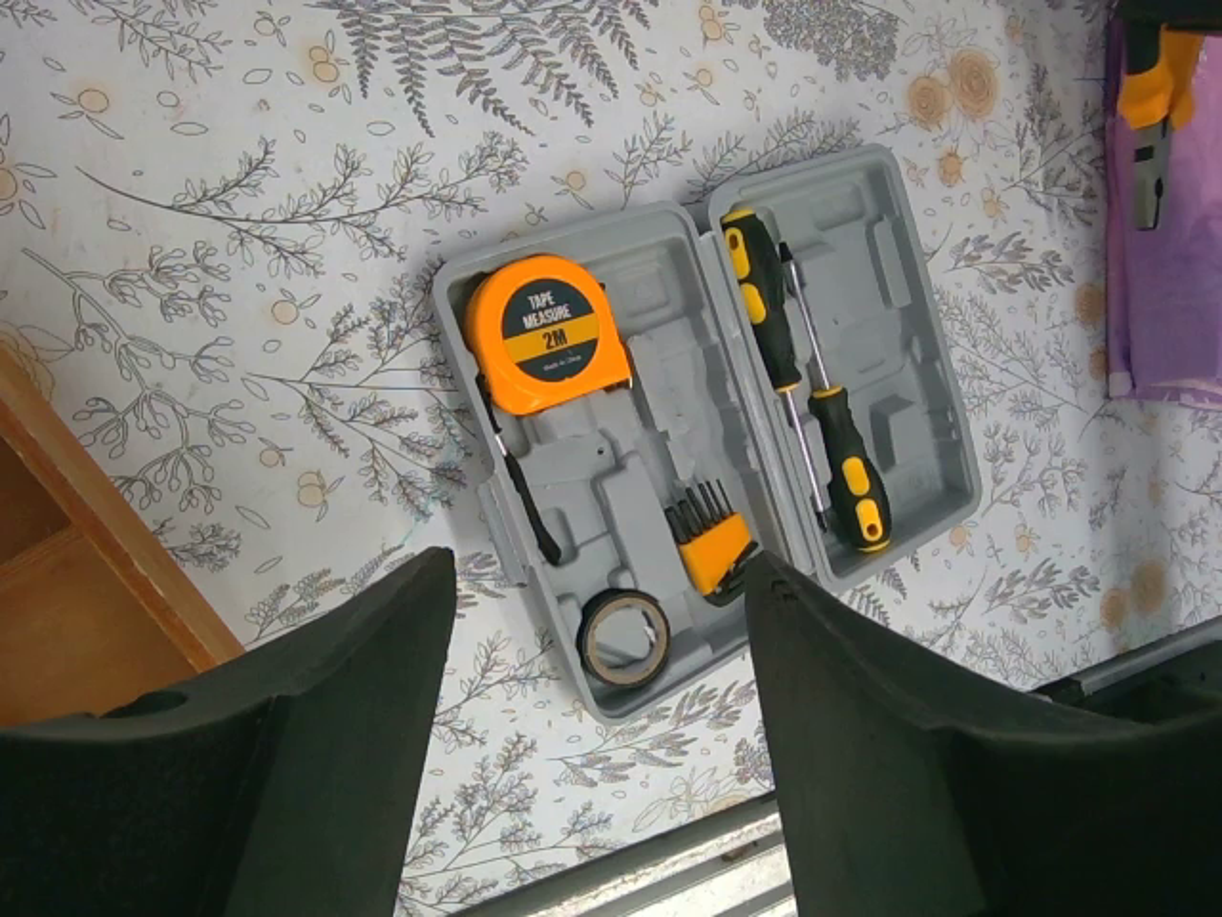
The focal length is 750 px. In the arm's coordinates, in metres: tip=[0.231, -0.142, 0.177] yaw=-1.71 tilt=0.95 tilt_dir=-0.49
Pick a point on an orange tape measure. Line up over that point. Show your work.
Orange tape measure: at (545, 342)
Spot straight below the gripper: (424, 512)
Offset right in the picture ≈ 0.040 m
Offset up in the picture ≈ 0.067 m
Picture right, in the arm's axes = (cos(yaw), sin(yaw)) = (cos(-1.71), sin(-1.71)) = (-0.139, -0.990)
Picture up, in the arm's axes = (-sin(yaw), cos(yaw)) = (0.990, -0.139)
Move = offset right · picture right + offset up · picture up = 0.040 · (-0.139, -0.990) + 0.067 · (0.990, -0.139) = (0.061, -0.049) m
Goal = tip + move = (0.231, -0.142) + (0.061, -0.049) = (0.292, -0.191) m
Distance to move = √(0.061² + (-0.049)²) = 0.078 m
Lined up to begin with (within 0.02 m)? 0.078 ≥ 0.02, so no
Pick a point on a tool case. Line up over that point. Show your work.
Tool case: at (613, 457)
Spot straight below the gripper: (424, 512)
Offset right in the picture ≈ 0.077 m
Offset up in the picture ≈ 0.023 m
Picture right, in the arm's axes = (cos(yaw), sin(yaw)) = (cos(-1.71), sin(-1.71)) = (-0.139, -0.990)
Picture up, in the arm's axes = (-sin(yaw), cos(yaw)) = (0.990, -0.139)
Move = offset right · picture right + offset up · picture up = 0.077 · (-0.139, -0.990) + 0.023 · (0.990, -0.139) = (0.012, -0.079) m
Goal = tip + move = (0.231, -0.142) + (0.012, -0.079) = (0.243, -0.221) m
Distance to move = √(0.012² + (-0.079)²) = 0.080 m
Lined up to begin with (within 0.02 m)? 0.080 ≥ 0.02, so no
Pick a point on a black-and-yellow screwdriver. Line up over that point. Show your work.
Black-and-yellow screwdriver: at (860, 495)
Spot straight below the gripper: (424, 512)
Offset right in the picture ≈ 0.202 m
Offset up in the picture ≈ 0.004 m
Picture right, in the arm's axes = (cos(yaw), sin(yaw)) = (cos(-1.71), sin(-1.71)) = (-0.139, -0.990)
Picture up, in the arm's axes = (-sin(yaw), cos(yaw)) = (0.990, -0.139)
Move = offset right · picture right + offset up · picture up = 0.202 · (-0.139, -0.990) + 0.004 · (0.990, -0.139) = (-0.024, -0.201) m
Goal = tip + move = (0.231, -0.142) + (-0.024, -0.201) = (0.207, -0.343) m
Distance to move = √((-0.024)² + (-0.201)²) = 0.202 m
Lined up to begin with (within 0.02 m)? 0.202 ≥ 0.02, so no
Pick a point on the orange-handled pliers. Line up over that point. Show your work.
Orange-handled pliers: at (1159, 56)
Spot straight below the gripper: (424, 512)
Offset right in the picture ≈ 0.365 m
Offset up in the picture ≈ 0.235 m
Picture right, in the arm's axes = (cos(yaw), sin(yaw)) = (cos(-1.71), sin(-1.71)) = (-0.139, -0.990)
Picture up, in the arm's axes = (-sin(yaw), cos(yaw)) = (0.990, -0.139)
Move = offset right · picture right + offset up · picture up = 0.365 · (-0.139, -0.990) + 0.235 · (0.990, -0.139) = (0.182, -0.394) m
Goal = tip + move = (0.231, -0.142) + (0.182, -0.394) = (0.413, -0.536) m
Distance to move = √(0.182² + (-0.394)²) = 0.434 m
Lined up to begin with (within 0.02 m)? 0.434 ≥ 0.02, so no
